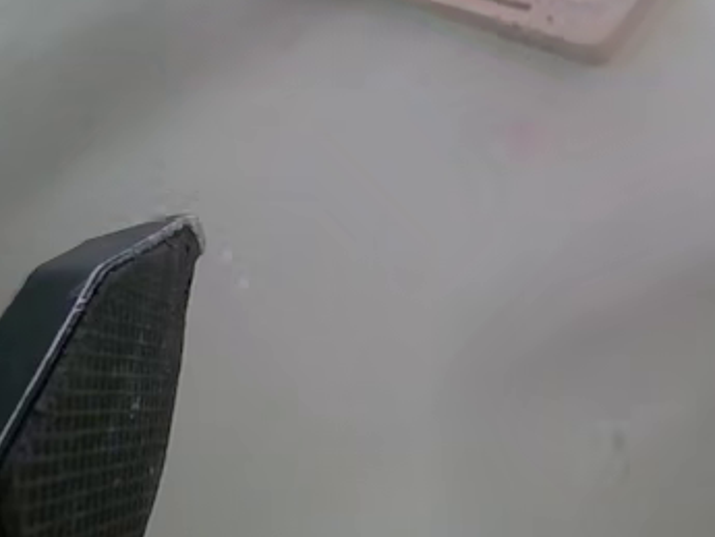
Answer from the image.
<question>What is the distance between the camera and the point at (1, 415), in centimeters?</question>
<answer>The camera is separated from the point at (1, 415) by 6.3 centimeters.</answer>
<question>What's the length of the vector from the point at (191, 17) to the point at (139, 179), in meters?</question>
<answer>The straight-line distance between the point at (191, 17) and the point at (139, 179) is 0.081 meters.</answer>
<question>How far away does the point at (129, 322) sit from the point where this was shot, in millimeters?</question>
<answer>In this image, the depth of the point at (129, 322) is roughly 80 millimeters.</answer>
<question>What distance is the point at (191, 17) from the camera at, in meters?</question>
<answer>The distance from the camera to the point at (191, 17) is 0.329 meters.</answer>
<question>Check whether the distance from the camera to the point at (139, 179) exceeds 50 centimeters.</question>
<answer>No</answer>
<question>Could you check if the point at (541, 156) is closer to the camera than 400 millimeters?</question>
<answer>Yes</answer>
